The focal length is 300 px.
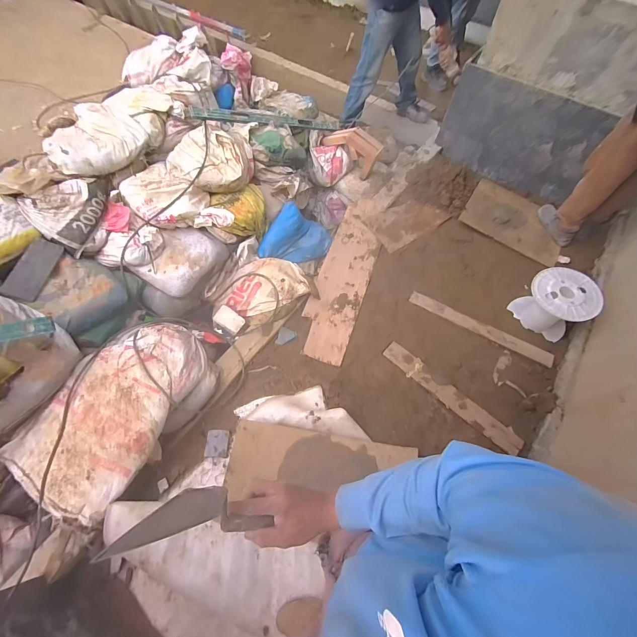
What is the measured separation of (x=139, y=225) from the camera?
1504 mm

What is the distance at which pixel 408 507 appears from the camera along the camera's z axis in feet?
1.262

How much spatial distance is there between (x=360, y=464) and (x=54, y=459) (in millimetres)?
1214

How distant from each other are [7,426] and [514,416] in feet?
7.122

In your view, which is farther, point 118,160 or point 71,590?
point 118,160

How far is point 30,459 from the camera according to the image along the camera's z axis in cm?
118.1

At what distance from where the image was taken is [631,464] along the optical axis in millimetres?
1053

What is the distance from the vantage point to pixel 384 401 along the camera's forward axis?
4.983 ft

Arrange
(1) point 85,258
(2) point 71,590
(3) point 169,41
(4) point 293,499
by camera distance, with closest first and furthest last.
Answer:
(4) point 293,499 < (2) point 71,590 < (1) point 85,258 < (3) point 169,41

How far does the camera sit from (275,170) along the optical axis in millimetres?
1818

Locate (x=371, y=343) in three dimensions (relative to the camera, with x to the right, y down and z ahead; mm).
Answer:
(286, 138, 1647)

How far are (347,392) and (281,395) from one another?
33.6cm

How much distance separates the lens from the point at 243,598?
1125 mm

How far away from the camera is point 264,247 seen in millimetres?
1819

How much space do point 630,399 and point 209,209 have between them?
6.466 ft

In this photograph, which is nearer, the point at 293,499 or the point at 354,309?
the point at 293,499

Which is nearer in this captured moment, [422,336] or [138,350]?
[138,350]

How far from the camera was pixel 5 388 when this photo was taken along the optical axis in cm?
108.7

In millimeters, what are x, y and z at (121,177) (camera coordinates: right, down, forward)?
(-987, -703, 1511)

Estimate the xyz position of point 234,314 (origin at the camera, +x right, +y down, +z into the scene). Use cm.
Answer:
(-45.4, -2.0, 163.8)

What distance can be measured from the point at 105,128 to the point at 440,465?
2.023 meters

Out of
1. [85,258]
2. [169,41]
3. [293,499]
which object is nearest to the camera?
[293,499]

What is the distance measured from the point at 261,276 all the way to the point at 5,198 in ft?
3.901
